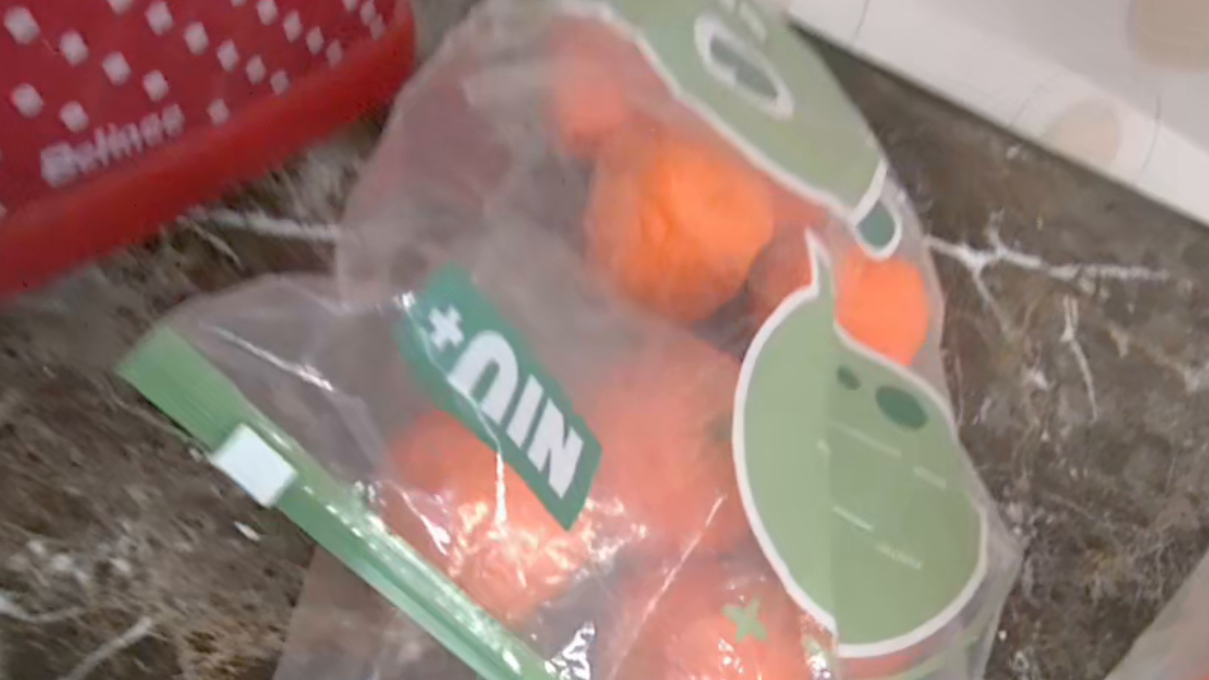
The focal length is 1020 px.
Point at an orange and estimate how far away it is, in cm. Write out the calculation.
Position in the image: (677, 226)
Endpoints: (595, 175), (751, 265)
Apparent span = sqrt((751 - 595)^2 + (265 - 175)^2) = 180 px
Real span ≈ 5.3 cm
Depth = focal length * real span / apparent span = 1020 * 5.3 / 180 = 30.0 cm
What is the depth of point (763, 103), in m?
0.351
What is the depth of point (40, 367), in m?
0.309
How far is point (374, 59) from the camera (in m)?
0.363
